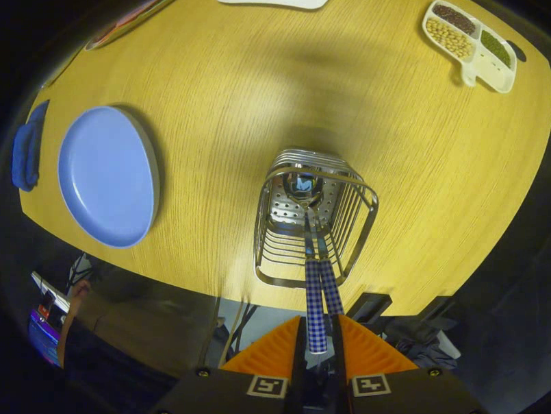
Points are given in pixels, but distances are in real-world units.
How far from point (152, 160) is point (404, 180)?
27.7 cm

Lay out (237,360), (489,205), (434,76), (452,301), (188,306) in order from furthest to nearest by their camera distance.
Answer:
1. (188,306)
2. (452,301)
3. (489,205)
4. (434,76)
5. (237,360)

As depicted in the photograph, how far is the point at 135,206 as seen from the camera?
10.03 inches

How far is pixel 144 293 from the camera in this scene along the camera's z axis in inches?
16.79

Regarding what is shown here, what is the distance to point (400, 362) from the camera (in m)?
0.062

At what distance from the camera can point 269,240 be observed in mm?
278

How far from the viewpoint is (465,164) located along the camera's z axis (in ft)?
0.674

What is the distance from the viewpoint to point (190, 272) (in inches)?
12.31

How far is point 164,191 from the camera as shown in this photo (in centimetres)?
25.1

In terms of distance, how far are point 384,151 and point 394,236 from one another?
0.434 feet

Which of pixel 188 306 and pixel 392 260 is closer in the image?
pixel 392 260

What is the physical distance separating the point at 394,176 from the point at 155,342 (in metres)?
0.515

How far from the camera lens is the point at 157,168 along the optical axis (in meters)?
0.215

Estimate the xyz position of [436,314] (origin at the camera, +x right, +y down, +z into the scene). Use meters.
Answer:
(0.337, 0.264, 0.337)

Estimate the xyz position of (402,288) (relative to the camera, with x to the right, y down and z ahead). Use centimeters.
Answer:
(21.5, 16.0, 31.6)

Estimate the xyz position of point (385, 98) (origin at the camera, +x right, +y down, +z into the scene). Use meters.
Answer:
(0.103, -0.132, 0.186)

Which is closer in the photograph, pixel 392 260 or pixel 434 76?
pixel 434 76

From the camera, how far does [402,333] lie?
2.184 ft

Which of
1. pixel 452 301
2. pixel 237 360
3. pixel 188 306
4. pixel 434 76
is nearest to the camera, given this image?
pixel 237 360

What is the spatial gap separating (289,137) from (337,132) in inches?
1.89

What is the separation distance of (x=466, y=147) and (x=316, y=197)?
0.678 ft

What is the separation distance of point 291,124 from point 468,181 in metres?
0.242
